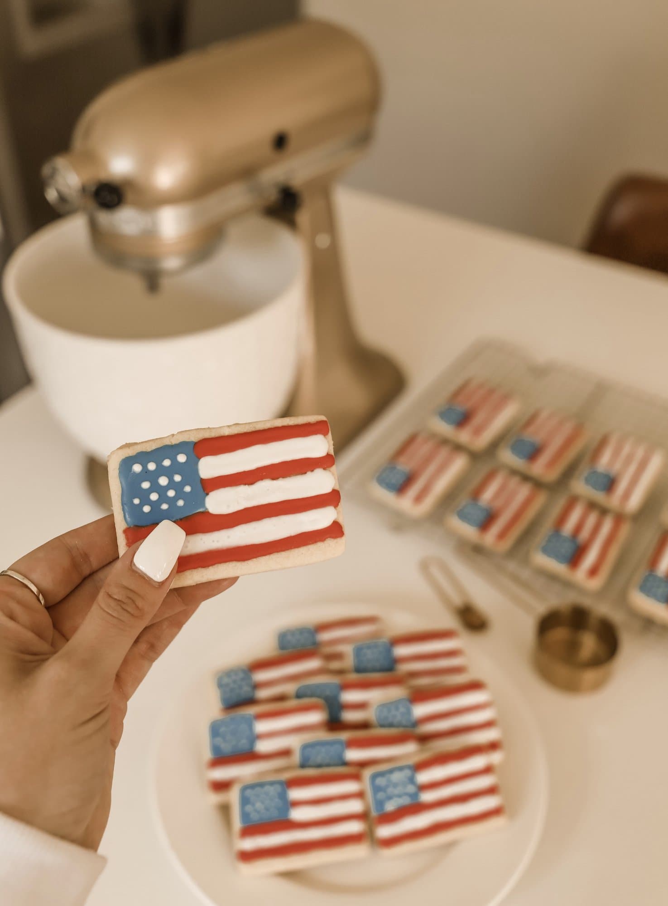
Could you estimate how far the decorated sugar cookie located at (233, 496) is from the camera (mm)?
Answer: 472 millimetres from the camera.
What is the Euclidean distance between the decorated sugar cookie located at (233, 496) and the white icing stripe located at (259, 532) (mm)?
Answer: I get 18 millimetres.
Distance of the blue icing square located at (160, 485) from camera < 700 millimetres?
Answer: Yes.
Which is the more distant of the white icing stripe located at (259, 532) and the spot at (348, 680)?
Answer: The spot at (348, 680) is more distant.
